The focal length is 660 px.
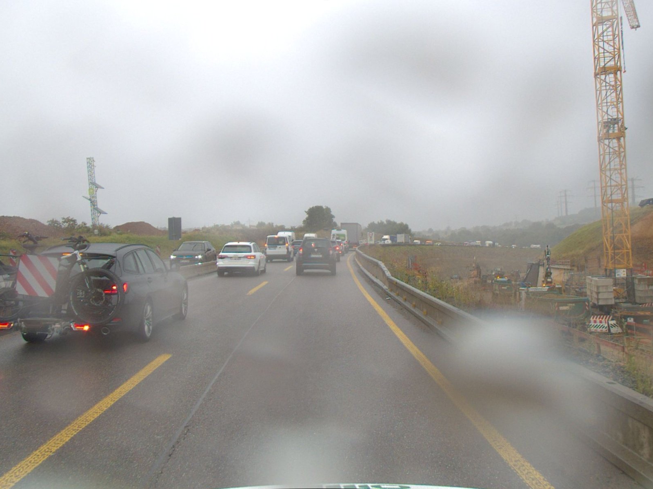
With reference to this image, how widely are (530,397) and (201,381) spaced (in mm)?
3528

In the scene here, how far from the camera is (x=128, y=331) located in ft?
27.7

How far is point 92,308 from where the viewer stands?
8.43 metres

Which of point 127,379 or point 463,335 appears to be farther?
point 463,335

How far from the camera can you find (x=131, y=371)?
8350 millimetres

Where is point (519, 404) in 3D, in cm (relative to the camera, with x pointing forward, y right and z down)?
(636, 186, 147)

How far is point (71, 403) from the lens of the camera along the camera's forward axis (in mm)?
7887

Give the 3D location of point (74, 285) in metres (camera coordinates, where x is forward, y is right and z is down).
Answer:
(8.04, -3.08, 0.48)

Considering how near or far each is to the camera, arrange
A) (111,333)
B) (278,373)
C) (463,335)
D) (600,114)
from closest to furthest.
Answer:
(278,373) < (111,333) < (463,335) < (600,114)

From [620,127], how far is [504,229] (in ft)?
163

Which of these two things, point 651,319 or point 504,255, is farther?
point 651,319

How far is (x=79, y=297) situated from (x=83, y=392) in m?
1.09

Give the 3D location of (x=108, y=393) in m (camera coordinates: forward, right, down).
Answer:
(8.02, -2.65, 1.73)

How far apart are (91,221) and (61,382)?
1909 millimetres

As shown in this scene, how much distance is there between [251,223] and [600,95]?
3677 centimetres

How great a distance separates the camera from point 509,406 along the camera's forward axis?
6354 mm

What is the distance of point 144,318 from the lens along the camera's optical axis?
8.71m

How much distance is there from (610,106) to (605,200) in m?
7.15

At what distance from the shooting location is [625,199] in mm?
52058

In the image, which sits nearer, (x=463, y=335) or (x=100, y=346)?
(x=100, y=346)

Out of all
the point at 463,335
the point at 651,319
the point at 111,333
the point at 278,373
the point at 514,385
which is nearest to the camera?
the point at 514,385

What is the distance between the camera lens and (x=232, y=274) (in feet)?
88.8

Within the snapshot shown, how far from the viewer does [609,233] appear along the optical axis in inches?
2058
